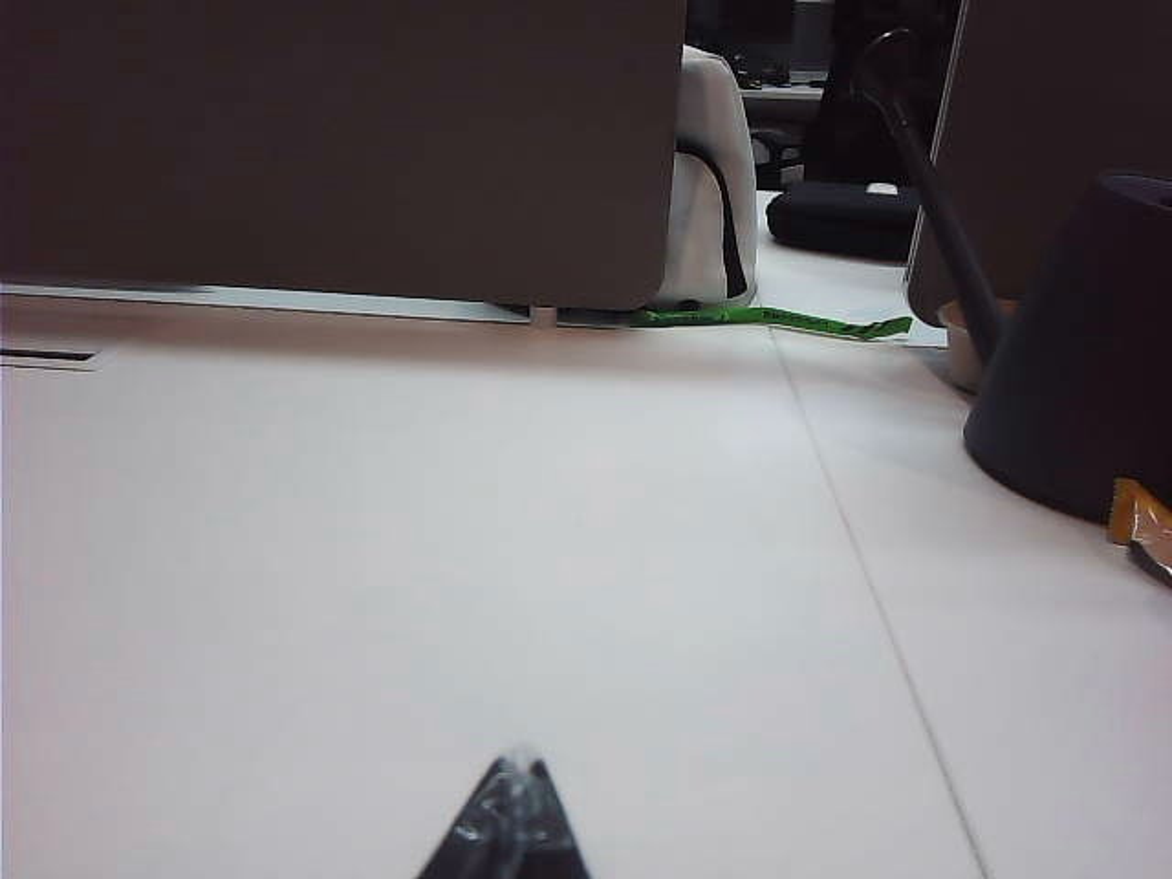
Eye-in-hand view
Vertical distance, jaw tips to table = 16.5 cm
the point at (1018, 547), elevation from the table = 0.0 cm
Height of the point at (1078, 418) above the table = 5.2 cm
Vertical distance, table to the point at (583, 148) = 15.0 cm
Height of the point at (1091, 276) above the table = 12.6 cm
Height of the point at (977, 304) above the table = 7.5 cm
